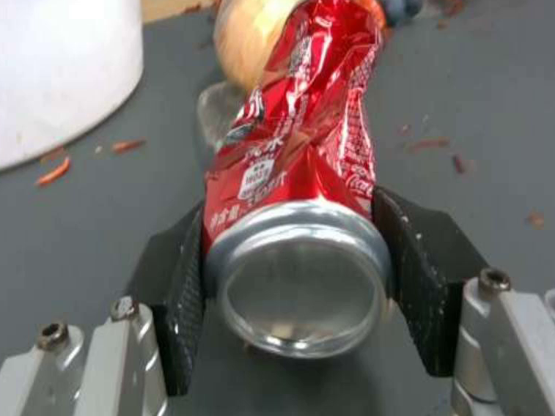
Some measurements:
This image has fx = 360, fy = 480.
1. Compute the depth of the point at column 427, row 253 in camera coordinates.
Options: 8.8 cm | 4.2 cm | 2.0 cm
8.8 cm
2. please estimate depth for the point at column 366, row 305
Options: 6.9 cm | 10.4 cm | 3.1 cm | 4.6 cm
10.4 cm
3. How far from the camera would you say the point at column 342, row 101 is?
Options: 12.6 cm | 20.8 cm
12.6 cm
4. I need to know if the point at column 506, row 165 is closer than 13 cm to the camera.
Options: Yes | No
No
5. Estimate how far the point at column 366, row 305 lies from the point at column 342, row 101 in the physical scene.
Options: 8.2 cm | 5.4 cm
5.4 cm
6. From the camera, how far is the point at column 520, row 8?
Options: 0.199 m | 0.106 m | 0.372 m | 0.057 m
0.372 m
